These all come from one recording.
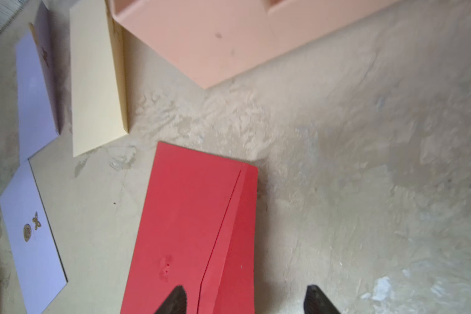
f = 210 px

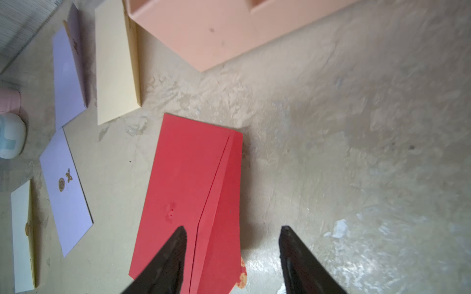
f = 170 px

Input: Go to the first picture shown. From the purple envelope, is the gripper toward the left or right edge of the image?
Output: right
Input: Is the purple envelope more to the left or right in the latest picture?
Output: left
